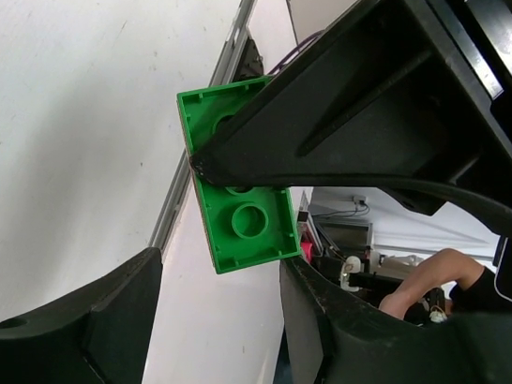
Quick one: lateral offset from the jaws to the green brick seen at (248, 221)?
1.1 centimetres right

